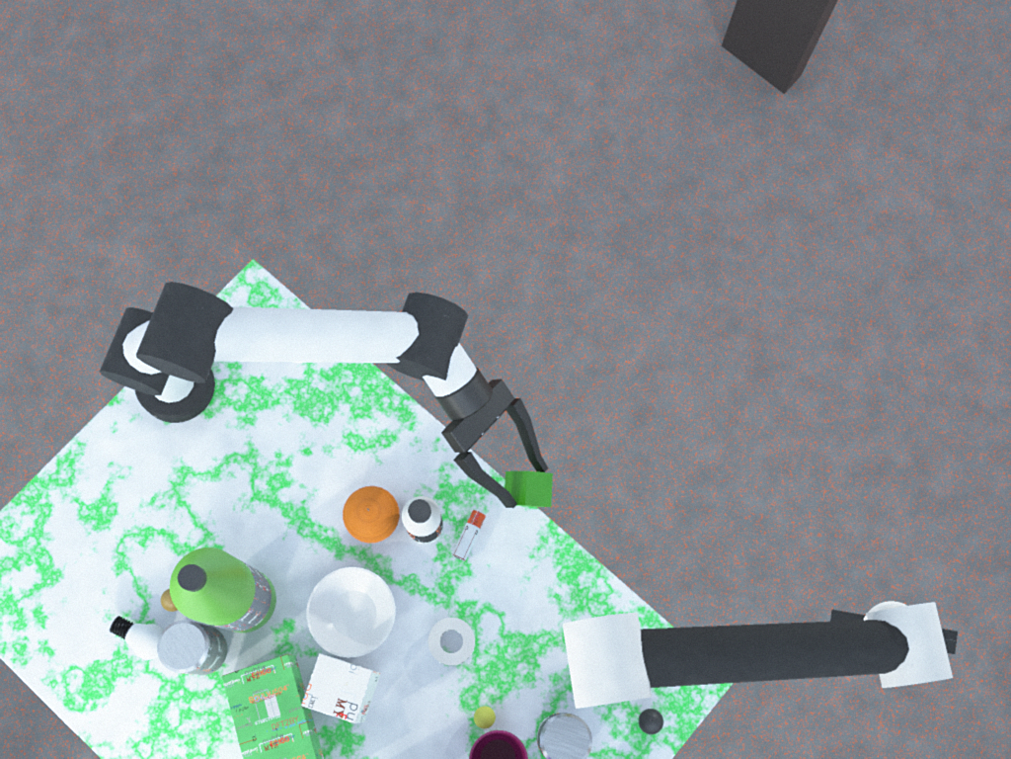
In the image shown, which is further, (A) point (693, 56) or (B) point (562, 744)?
(A) point (693, 56)

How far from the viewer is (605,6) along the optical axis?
9.693ft

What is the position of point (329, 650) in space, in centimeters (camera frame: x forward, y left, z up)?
(162.8, 23.6, -36.3)

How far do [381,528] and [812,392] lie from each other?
137.1 centimetres

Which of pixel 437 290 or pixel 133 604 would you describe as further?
pixel 437 290

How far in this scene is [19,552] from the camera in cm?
169.3

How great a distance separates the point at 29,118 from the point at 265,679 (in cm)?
181.3

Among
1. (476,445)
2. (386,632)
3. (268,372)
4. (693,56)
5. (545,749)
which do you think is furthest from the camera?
(693,56)

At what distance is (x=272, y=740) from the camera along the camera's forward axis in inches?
61.74

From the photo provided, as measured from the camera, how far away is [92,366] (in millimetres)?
2705

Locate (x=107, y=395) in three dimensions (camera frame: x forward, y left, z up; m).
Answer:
(2.688, 0.882, -0.036)

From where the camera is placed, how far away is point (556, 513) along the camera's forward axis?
2.630m

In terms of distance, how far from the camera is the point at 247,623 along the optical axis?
1.579 meters

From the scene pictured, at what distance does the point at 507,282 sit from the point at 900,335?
0.897 metres

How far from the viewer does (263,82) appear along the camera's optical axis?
9.486 ft

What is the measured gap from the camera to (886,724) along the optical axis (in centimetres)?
252.3

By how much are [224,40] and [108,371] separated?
1.606 meters
